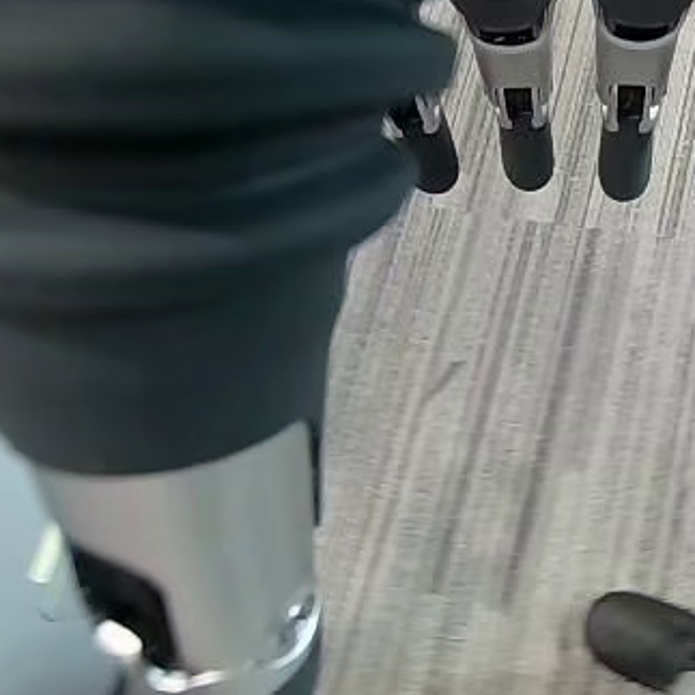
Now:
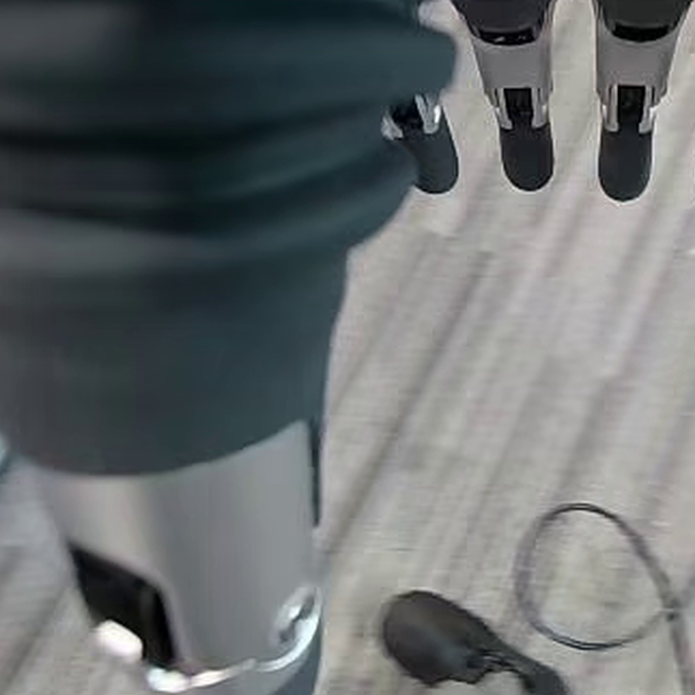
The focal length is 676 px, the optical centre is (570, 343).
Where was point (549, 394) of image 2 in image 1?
out of view
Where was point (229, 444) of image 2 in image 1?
on the gripper
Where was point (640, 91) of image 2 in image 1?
on the gripper
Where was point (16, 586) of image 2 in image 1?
hidden
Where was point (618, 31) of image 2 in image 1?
on the gripper
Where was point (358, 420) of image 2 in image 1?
[504, 432]
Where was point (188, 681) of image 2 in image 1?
on the gripper
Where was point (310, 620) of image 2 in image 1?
on the gripper
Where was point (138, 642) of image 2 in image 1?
on the gripper
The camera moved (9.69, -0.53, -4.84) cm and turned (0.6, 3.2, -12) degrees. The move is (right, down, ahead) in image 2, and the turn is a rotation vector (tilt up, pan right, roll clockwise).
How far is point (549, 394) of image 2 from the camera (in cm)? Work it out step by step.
In image 1: out of view, so can't triangulate
Depth by eye ≈ 66.4 cm
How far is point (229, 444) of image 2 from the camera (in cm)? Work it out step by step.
In image 1: it moves with the camera, so can't triangulate
Depth by eye ≈ 6.3 cm
